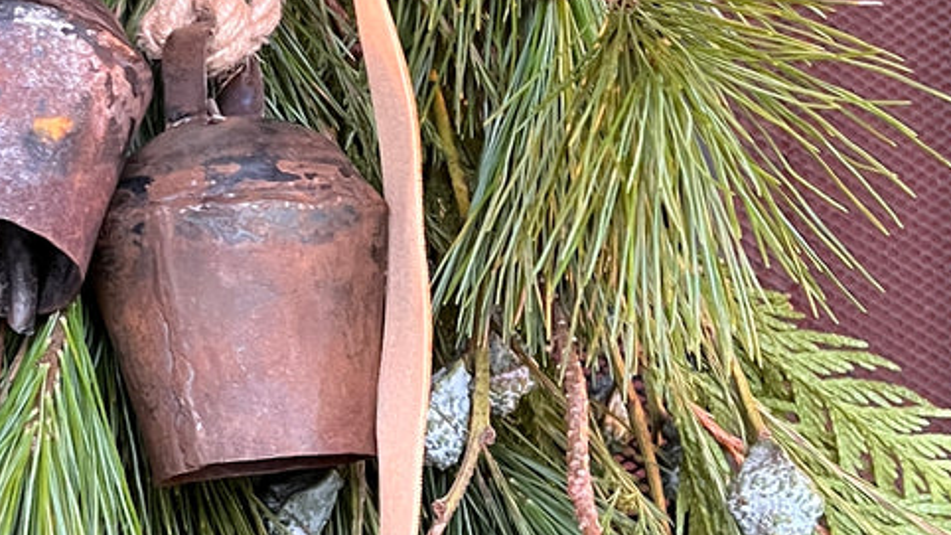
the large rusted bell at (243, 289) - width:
68 mm
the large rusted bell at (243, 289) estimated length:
104 mm
